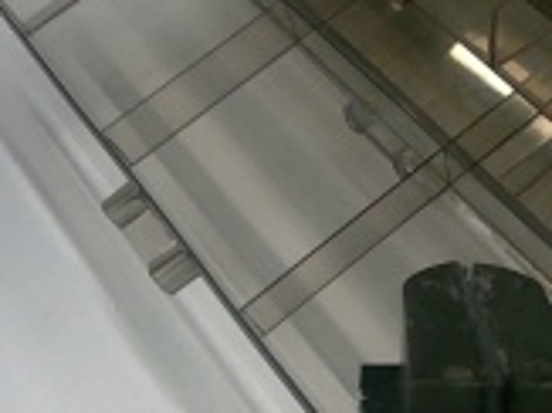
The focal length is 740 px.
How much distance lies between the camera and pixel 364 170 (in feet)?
0.80

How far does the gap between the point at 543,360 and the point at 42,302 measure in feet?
0.65

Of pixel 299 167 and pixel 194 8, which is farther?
pixel 194 8

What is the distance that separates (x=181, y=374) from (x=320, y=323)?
4.4 cm

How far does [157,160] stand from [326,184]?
6.1cm

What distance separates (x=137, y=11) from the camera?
0.31m

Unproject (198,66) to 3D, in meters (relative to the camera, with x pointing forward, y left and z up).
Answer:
(0.287, 0.027, 0.051)

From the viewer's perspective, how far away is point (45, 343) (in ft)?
0.78

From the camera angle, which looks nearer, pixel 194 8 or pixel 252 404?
pixel 252 404

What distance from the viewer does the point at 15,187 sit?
0.903ft

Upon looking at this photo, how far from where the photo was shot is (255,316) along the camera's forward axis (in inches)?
8.94

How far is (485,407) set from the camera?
0.07 metres

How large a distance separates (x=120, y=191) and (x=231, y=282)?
0.05m

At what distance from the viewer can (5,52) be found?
1.025ft

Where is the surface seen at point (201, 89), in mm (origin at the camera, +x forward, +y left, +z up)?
(280, 25, 41)

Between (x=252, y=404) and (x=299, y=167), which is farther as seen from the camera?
(x=299, y=167)

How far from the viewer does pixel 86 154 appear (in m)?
0.28

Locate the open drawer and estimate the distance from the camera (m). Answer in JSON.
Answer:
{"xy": [245, 167], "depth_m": 0.257}
